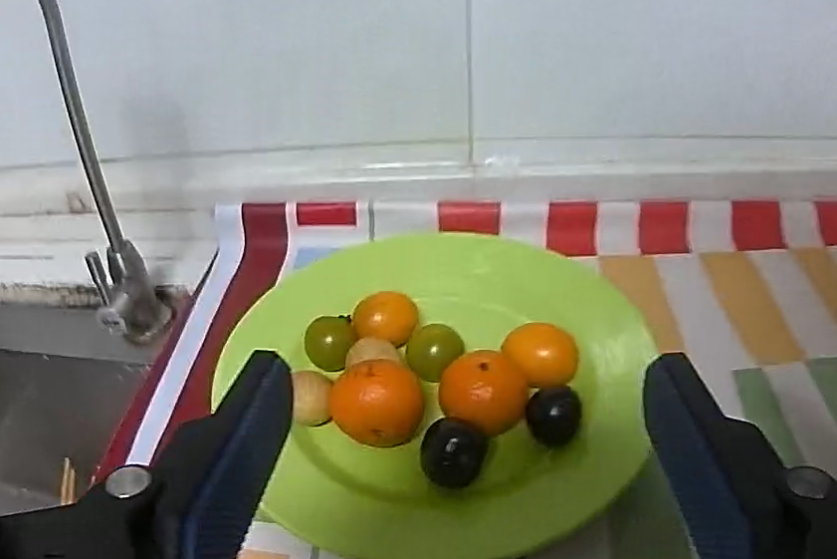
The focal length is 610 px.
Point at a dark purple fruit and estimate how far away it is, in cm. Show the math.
Pixel: (455, 445)
Endpoints: (421, 443), (482, 464)
Size in the image = √((482 − 421)² + (464 − 443)²) = 65 px
Actual size ≈ 2.6 cm
Depth = focal length × actual size / size in the image = 610 × 2.6 / 65 = 24.4 cm
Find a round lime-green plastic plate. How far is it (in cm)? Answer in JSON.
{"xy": [366, 503], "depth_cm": 22.6}
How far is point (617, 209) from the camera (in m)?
0.40
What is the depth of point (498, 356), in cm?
26.4
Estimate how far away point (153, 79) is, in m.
0.37
